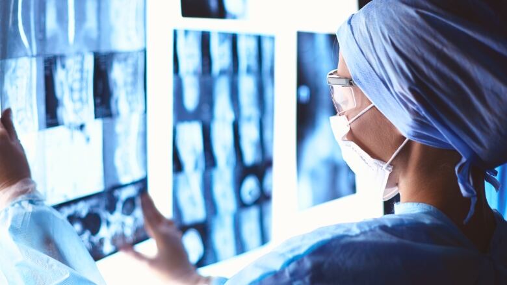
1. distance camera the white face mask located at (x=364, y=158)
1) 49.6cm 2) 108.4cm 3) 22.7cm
2) 108.4cm
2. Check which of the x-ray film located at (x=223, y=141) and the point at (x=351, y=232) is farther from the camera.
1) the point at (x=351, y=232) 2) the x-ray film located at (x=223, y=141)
2) the x-ray film located at (x=223, y=141)
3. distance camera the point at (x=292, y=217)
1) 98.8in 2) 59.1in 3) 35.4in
2) 59.1in
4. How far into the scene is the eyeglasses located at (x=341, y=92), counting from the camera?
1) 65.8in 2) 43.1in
2) 43.1in
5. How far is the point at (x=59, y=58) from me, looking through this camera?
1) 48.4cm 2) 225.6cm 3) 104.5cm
3) 104.5cm
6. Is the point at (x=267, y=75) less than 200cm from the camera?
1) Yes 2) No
1) Yes
